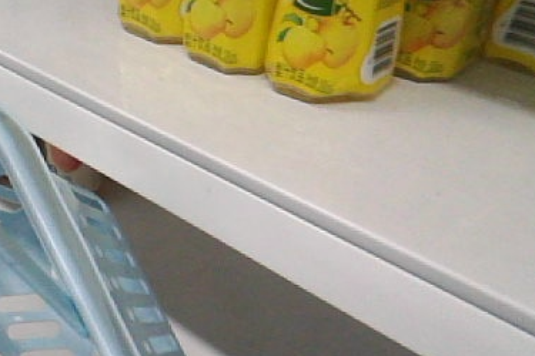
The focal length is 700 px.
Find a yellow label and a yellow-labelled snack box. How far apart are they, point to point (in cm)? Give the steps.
Yellow label: at (334, 34), depth: about 35.2 cm
Yellow-labelled snack box: at (230, 2), depth: about 38.0 cm
Offset across the image: about 5.6 cm
Depth offset = 38.0 - 35.2 = 2.8 cm
Total distance = sqrt(offset across the image^2 + depth offset^2) = sqrt(5.6^2 + 2.8^2) = 6.3 cm
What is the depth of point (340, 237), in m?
0.302
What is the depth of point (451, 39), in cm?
39.1
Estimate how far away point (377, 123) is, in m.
0.371
